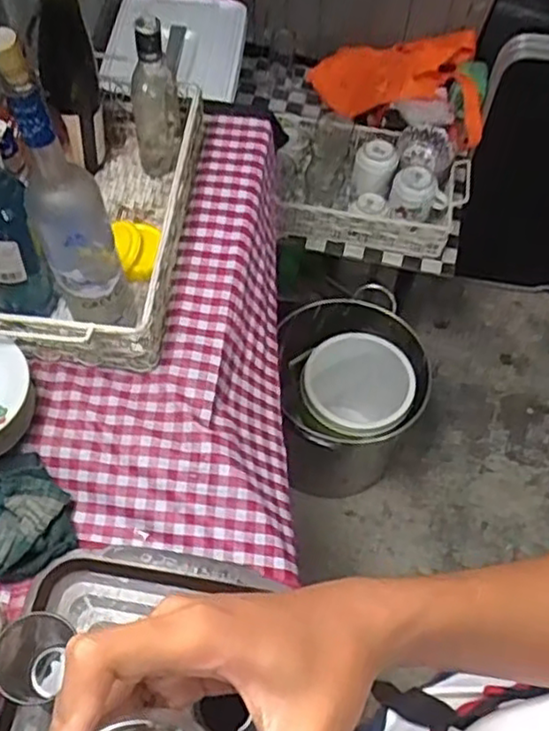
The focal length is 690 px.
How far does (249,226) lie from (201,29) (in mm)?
625

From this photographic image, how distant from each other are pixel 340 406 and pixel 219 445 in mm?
873

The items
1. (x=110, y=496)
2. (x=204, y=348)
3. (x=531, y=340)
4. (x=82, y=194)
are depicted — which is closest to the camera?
(x=82, y=194)

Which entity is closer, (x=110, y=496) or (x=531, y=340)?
(x=110, y=496)

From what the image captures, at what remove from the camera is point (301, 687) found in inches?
9.43

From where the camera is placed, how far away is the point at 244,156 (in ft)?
3.305

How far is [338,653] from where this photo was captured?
0.256m

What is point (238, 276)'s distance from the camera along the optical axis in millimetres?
911

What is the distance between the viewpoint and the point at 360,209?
1.368 meters

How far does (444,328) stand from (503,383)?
20.7 centimetres

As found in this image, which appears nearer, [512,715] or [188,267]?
[512,715]

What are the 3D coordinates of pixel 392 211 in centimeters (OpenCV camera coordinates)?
(21.8, -28.5, 136.0)

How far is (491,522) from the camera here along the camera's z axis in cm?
157.1

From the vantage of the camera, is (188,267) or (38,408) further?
(188,267)

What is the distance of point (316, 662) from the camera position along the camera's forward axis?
0.814 ft

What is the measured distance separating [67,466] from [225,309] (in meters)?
0.275

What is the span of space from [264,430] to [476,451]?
92.7 cm

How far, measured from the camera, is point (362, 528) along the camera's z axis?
1540mm

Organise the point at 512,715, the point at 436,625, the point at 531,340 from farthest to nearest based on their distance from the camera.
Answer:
the point at 531,340 > the point at 512,715 > the point at 436,625

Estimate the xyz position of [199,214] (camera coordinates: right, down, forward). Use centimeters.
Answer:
(-10.2, -19.9, 94.4)

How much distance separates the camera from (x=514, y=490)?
1621 mm

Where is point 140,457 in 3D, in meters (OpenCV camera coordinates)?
(-0.151, 0.103, 0.763)

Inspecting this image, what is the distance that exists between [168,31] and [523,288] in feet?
3.618
